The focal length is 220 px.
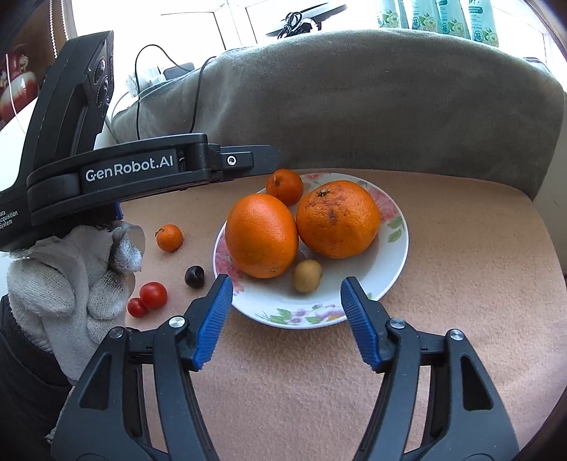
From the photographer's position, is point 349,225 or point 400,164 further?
point 400,164

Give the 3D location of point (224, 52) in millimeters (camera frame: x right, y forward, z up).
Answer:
(-79, 215, 227)

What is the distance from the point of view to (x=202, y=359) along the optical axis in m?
0.06

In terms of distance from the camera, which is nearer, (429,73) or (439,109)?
(429,73)

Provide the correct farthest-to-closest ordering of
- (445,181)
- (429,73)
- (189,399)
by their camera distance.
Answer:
(445,181) > (429,73) > (189,399)

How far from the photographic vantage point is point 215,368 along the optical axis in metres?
0.15

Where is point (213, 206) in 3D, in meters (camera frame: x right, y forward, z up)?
(-0.105, 0.310, 0.025)

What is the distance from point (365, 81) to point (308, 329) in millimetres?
238

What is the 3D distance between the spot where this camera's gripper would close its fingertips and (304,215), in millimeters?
65

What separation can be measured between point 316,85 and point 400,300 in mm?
222

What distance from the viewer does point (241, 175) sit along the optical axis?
0.420 feet

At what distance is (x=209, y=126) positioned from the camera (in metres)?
0.27

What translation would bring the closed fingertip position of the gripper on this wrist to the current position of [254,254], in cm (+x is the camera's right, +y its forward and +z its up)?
(-2.4, 3.6, 1.3)

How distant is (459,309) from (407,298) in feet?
0.16

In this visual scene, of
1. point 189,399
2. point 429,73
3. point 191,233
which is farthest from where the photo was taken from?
point 191,233

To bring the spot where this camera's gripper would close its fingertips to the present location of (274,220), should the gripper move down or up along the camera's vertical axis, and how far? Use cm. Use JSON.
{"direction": "up", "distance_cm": 3.9}

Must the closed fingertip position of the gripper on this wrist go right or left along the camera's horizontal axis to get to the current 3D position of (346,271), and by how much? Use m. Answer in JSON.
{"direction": "right", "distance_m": 0.051}

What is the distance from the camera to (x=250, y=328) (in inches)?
6.64

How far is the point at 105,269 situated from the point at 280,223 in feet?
0.43

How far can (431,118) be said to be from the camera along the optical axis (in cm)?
17.6

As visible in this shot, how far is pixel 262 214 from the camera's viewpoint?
0.17m

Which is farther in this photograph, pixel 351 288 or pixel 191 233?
pixel 191 233

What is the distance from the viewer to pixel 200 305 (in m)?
0.08

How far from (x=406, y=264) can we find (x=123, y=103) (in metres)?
0.63

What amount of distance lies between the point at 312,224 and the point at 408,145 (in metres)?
0.16

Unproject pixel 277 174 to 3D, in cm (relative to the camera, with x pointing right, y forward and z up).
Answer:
(-0.8, 22.9, 5.3)

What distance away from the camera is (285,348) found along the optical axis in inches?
5.91
